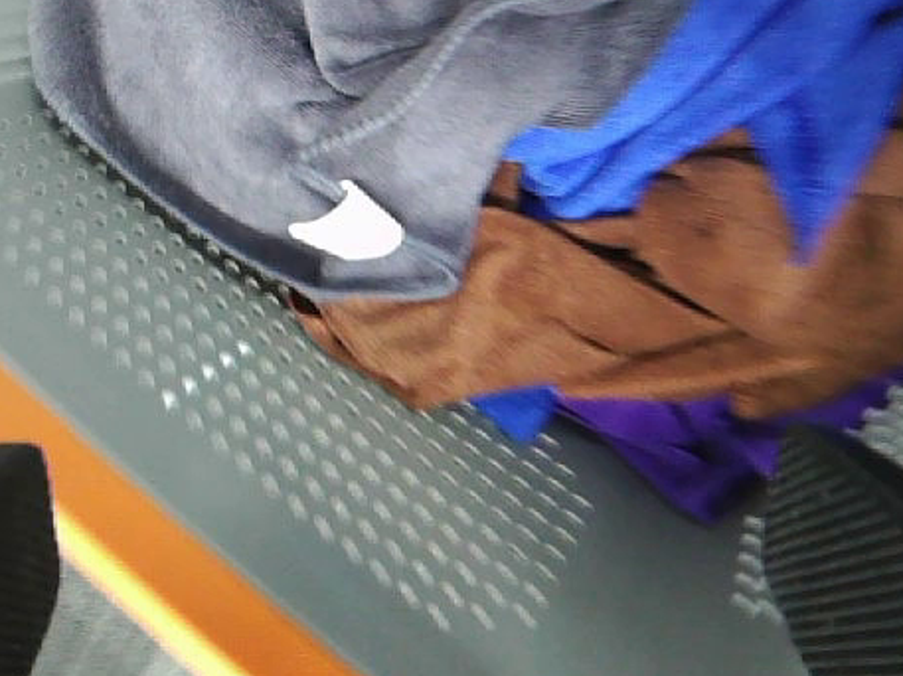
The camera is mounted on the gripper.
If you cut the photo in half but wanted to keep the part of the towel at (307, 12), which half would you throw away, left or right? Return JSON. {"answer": "right"}
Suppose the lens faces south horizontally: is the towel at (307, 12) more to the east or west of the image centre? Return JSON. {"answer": "east"}
